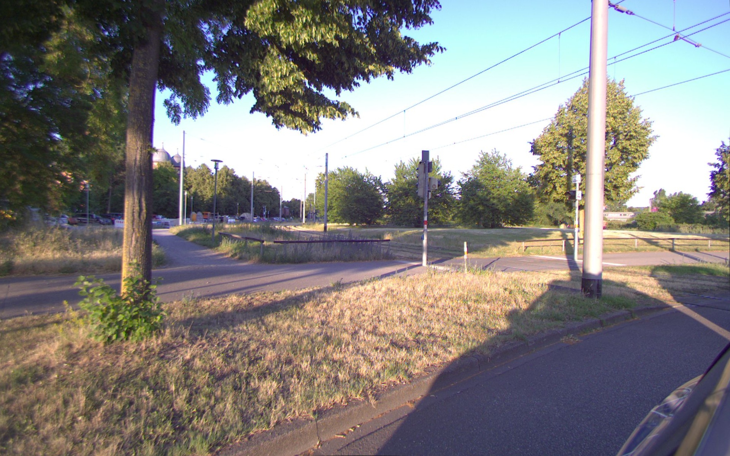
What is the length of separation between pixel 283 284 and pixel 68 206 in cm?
5611

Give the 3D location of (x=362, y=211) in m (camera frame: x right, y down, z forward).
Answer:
(0.27, -1.60, 53.74)

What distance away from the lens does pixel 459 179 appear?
156 ft

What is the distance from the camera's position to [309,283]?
339 inches

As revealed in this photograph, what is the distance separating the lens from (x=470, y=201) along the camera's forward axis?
47.7 metres

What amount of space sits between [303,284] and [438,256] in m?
8.76

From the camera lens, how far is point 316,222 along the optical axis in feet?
221

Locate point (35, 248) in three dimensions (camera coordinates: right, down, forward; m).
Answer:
(-8.40, 0.61, 9.79)

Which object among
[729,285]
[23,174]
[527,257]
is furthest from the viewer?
[23,174]

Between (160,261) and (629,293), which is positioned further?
(160,261)

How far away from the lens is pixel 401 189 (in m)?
50.3

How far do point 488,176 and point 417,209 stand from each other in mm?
9858

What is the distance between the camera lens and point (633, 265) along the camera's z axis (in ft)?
44.5

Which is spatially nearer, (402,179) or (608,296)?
(608,296)

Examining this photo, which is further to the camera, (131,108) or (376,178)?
(376,178)

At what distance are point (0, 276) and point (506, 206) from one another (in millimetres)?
45470

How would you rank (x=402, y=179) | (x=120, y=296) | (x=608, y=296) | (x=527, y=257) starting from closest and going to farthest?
(x=120, y=296), (x=608, y=296), (x=527, y=257), (x=402, y=179)

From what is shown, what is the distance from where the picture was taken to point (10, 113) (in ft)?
52.4

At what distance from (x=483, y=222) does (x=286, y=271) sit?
1626 inches

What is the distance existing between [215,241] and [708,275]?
19.3 meters

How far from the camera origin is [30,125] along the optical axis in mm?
16549

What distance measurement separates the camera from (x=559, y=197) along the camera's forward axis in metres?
23.2

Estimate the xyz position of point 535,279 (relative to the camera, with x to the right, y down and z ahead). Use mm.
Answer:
(4410, 1363, 9492)
